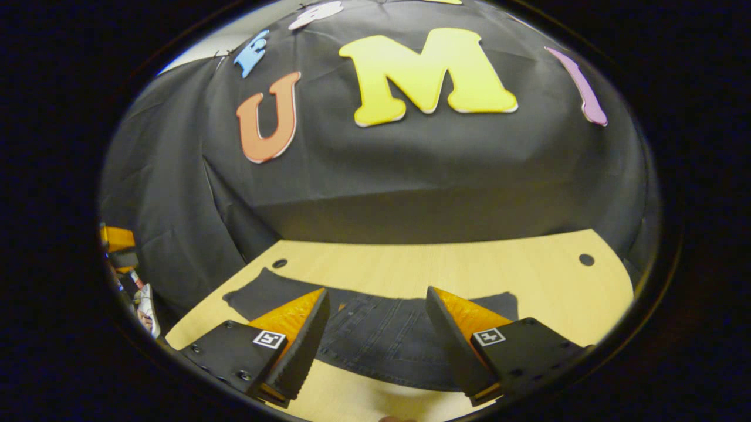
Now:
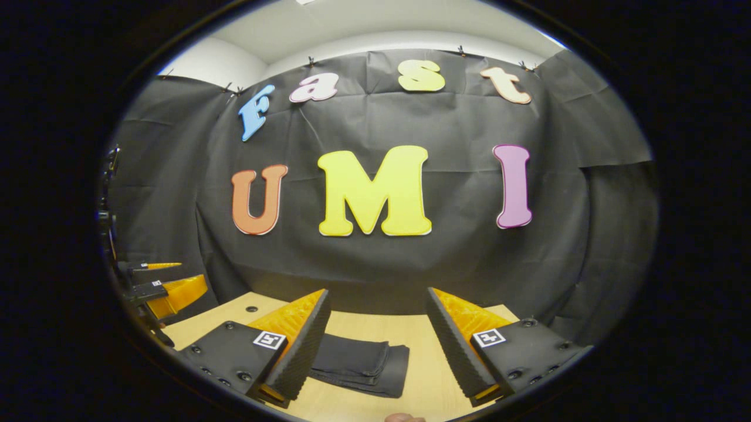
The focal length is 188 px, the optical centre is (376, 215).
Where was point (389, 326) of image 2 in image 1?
[471, 261]
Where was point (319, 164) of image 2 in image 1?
[341, 53]
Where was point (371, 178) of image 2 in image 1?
[417, 52]
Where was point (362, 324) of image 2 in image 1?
[435, 258]
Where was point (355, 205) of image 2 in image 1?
[404, 80]
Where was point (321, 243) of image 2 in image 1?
[361, 139]
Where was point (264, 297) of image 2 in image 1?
[295, 243]
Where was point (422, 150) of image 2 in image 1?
[470, 32]
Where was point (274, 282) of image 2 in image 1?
[307, 216]
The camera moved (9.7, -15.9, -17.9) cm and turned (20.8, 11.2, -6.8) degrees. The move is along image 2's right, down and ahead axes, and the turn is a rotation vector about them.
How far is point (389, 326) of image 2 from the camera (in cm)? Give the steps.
Same point in image 1: (471, 261)
Lens distortion: too large to triangulate
Estimated depth ~ 59.4 cm
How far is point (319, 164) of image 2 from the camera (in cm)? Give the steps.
Same point in image 1: (341, 53)
Lens distortion: too large to triangulate
Estimated depth ~ 63.9 cm
